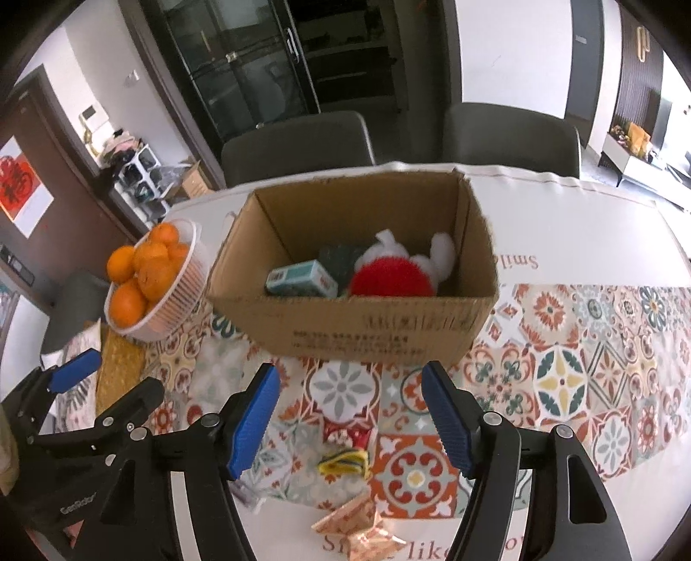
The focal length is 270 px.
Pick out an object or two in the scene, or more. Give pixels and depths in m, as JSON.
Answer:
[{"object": "tan packet", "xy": [359, 524], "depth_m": 0.191}, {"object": "red fluffy ball", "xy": [391, 283], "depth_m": 0.225}, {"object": "white plush toy", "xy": [443, 255], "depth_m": 0.289}, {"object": "dark green sponge", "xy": [341, 257], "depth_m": 0.333}, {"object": "teal tissue pack", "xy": [302, 278], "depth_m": 0.279}, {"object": "open cardboard box", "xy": [372, 332], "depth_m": 0.214}]

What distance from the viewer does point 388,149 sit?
1.759 meters

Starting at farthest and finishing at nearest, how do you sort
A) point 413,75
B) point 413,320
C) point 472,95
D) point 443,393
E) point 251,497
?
point 413,75 > point 472,95 > point 251,497 > point 413,320 > point 443,393

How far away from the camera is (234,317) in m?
0.232

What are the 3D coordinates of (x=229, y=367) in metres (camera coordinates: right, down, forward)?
(-0.168, 0.099, 0.340)

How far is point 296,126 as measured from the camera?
48.8 cm

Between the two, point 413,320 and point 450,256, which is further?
point 450,256

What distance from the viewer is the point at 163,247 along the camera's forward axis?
1.243ft

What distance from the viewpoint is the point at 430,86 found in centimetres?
106.6

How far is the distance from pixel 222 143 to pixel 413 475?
1.860 metres

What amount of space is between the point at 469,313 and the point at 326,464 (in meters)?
0.207

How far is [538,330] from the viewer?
279 mm

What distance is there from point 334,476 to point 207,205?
0.652 metres

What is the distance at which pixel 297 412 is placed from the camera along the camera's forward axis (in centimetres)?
29.3

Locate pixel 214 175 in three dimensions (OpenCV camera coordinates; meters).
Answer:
(-0.905, -0.816, 1.485)

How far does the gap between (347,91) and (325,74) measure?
0.339 meters

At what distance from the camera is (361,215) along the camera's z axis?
11.58 inches

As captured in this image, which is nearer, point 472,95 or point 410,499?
point 410,499
